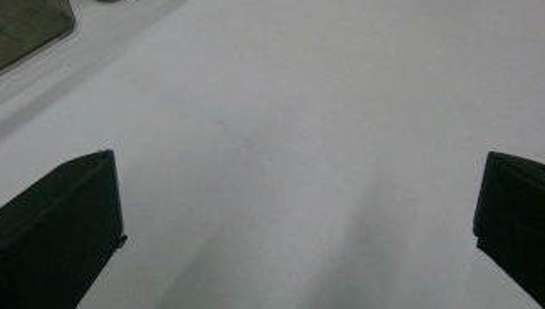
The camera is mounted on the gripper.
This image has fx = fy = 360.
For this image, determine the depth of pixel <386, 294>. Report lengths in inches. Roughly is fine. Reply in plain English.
In camera coordinates, pixel <386, 294> has a depth of 5 inches.
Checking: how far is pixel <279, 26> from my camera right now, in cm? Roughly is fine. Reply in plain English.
Pixel <279, 26> has a depth from the camera of 21 centimeters.
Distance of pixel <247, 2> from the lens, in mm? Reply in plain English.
The camera sees pixel <247, 2> at a depth of 215 millimeters.
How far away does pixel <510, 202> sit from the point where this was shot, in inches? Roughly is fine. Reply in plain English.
Seen from the camera, pixel <510, 202> lies at a depth of 3 inches.
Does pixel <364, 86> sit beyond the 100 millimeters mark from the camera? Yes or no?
Yes.
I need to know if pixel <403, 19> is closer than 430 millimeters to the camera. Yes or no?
Yes.
